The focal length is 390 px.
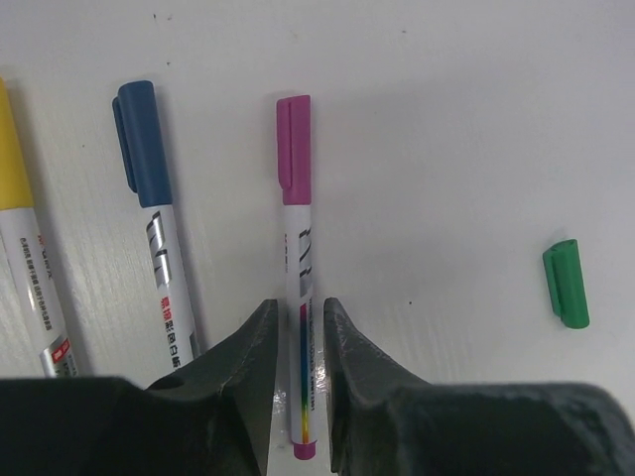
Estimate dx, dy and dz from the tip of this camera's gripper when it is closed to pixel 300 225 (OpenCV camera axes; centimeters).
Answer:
(0.0, -3.1, -0.2)

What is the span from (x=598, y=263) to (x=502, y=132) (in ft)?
0.280

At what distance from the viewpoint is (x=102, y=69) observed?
0.133 m

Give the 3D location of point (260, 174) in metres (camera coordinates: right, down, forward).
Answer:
(-0.024, -0.026, 0.148)

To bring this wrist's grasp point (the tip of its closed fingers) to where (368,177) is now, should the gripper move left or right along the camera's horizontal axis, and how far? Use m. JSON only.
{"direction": "right", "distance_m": 0.027}

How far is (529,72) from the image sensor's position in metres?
0.176

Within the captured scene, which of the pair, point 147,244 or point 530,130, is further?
point 530,130

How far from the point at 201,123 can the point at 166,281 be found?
2.31 inches

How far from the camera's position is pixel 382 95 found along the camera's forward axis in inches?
6.24

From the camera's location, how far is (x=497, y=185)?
17.5 centimetres

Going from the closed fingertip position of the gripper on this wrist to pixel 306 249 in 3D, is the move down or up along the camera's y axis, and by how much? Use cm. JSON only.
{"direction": "up", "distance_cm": 2.2}

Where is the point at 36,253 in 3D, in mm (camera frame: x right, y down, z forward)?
(-94, 4, 125)

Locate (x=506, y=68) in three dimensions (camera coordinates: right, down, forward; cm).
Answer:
(8.3, -7.8, 17.3)

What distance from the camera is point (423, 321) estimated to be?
6.65 inches

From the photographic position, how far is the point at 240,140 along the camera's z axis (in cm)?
14.5

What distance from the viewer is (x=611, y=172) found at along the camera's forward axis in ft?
0.626

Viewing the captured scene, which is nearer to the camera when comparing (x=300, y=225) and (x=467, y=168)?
(x=300, y=225)

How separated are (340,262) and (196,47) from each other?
0.098m

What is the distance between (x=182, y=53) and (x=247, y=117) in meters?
0.032

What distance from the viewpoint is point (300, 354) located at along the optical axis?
0.484ft

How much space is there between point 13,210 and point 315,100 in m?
0.110

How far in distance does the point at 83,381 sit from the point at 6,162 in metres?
0.122

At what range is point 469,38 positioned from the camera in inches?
6.58

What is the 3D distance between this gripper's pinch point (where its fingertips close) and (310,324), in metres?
0.008
